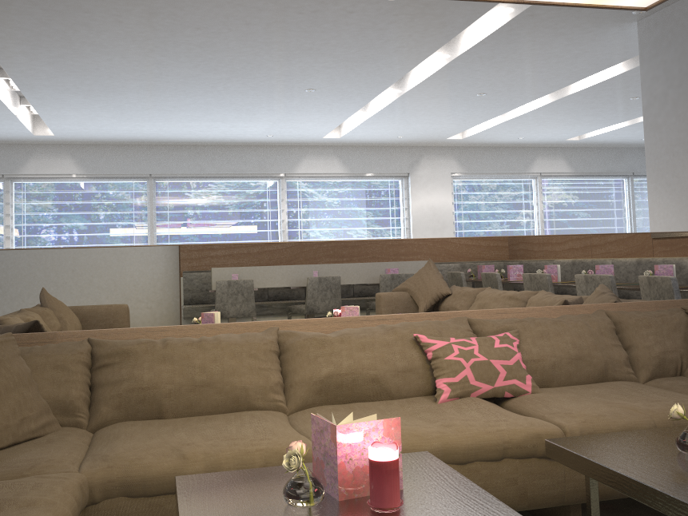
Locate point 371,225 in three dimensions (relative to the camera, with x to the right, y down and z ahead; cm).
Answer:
(38, -46, 997)

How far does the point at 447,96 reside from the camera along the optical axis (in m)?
6.91

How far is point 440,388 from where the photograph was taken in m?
2.60

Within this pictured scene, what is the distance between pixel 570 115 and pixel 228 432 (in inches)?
274

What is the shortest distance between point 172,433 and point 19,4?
3.07 m

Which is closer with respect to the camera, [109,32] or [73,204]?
[109,32]

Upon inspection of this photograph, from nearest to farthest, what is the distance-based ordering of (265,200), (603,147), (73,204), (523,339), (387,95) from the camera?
1. (523,339)
2. (387,95)
3. (73,204)
4. (265,200)
5. (603,147)

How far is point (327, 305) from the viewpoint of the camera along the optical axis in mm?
2970

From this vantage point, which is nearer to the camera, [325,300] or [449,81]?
[325,300]

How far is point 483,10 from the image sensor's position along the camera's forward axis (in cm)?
450

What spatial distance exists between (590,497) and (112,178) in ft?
26.6

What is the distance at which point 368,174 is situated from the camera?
9831mm

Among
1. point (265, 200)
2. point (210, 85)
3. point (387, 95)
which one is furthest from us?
point (265, 200)

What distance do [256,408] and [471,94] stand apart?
509cm

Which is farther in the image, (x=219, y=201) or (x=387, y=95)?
(x=219, y=201)

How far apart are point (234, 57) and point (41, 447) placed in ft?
12.6

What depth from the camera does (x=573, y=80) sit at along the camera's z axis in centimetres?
646

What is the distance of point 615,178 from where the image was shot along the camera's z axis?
11.0 m

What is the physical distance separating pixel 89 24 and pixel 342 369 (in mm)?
3122

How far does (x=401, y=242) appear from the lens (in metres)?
3.06

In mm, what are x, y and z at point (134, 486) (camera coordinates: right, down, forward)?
(-570, 622, 1946)

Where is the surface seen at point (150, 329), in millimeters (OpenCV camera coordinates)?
(-761, 281, 2780)

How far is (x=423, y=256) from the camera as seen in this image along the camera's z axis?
10.1 feet
